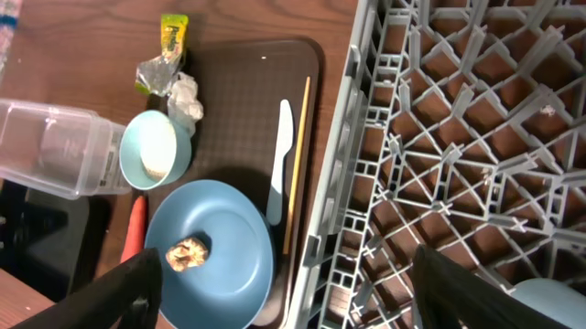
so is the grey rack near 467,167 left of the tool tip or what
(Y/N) N.
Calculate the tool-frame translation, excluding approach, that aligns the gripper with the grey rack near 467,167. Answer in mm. It's 190 mm to the right and 66 mm down.
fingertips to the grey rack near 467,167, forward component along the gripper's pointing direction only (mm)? Close to 218 mm.
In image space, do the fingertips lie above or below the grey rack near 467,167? In the photo, the fingertips are below the grey rack near 467,167.
